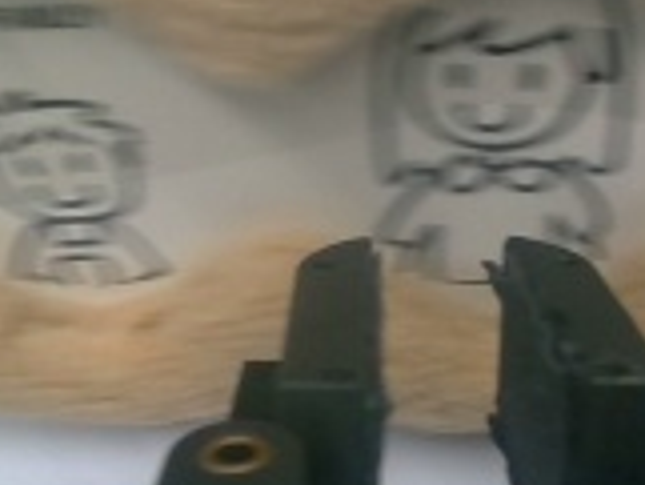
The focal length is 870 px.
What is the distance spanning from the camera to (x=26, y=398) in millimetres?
187

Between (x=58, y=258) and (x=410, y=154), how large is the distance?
7.4cm

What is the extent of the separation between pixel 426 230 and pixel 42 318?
0.268ft

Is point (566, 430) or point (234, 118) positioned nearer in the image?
point (566, 430)

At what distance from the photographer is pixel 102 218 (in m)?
0.170

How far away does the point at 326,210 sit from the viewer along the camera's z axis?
0.164 metres

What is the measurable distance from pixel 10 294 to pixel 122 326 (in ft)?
0.079

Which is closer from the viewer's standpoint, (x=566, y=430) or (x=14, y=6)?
(x=566, y=430)

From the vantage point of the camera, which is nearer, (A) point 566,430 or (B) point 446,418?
(A) point 566,430

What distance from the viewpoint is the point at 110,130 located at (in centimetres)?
15.3

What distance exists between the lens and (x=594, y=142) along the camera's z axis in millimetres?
146

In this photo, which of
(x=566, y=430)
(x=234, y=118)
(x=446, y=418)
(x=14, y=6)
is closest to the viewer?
(x=566, y=430)

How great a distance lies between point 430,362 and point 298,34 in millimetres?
73

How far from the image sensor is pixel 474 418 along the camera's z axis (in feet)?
0.596

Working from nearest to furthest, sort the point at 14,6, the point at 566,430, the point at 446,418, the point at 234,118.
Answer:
1. the point at 566,430
2. the point at 14,6
3. the point at 234,118
4. the point at 446,418

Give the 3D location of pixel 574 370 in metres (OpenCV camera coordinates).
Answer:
(0.023, 0.012, 0.079)

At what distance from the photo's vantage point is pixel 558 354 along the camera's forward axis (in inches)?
3.21

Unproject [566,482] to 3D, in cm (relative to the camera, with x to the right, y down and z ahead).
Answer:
(2.2, 2.2, 7.8)

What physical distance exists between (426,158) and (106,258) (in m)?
0.067

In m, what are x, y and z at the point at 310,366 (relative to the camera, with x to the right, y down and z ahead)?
(-0.001, 0.011, 0.080)

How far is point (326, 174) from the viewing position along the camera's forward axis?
160mm

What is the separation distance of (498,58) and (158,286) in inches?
3.21

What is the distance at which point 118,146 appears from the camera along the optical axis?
6.23 inches
